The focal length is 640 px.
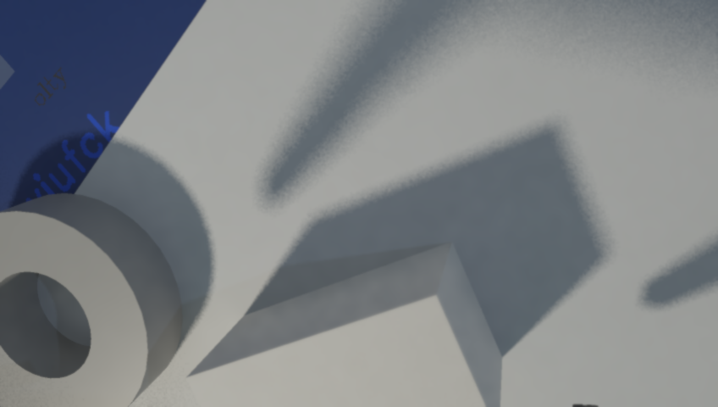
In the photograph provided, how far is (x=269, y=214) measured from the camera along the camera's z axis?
6.81 inches

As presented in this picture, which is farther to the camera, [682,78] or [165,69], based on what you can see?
[165,69]

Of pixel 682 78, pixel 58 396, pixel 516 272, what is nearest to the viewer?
pixel 682 78

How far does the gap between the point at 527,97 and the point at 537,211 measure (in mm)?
28

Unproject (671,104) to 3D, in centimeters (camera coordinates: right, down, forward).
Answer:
(7.0, -2.2, 14.3)

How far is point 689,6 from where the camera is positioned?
0.137 meters

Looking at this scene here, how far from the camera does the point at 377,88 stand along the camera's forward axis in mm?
157

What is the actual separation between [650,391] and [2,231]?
0.568ft

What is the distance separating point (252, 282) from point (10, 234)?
65mm

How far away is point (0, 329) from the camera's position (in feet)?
0.602

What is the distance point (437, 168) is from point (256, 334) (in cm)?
6.1

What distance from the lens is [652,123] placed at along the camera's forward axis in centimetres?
14.5

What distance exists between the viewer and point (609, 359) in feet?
0.530

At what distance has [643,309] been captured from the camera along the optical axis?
15.6cm

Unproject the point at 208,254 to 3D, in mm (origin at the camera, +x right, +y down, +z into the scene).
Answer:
(-42, 14, 180)

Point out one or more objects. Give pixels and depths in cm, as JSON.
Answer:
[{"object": "block", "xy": [362, 344], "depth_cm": 13.8}]

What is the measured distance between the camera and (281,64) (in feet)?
0.529

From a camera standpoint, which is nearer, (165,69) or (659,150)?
(659,150)
